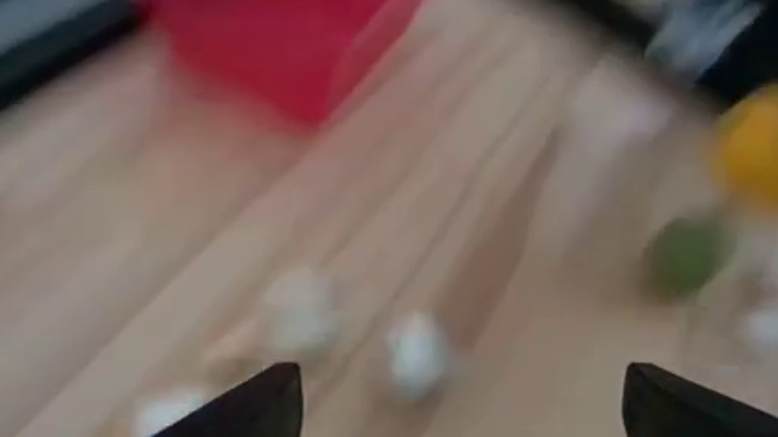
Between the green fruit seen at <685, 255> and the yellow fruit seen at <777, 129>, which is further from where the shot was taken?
Comparing the green fruit seen at <685, 255> and the yellow fruit seen at <777, 129>, the more distant object is the green fruit.
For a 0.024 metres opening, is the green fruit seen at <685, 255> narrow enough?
No.
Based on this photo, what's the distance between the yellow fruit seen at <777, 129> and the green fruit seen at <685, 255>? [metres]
Measured point to point, the yellow fruit seen at <777, 129> and the green fruit seen at <685, 255> are 0.112 metres apart.
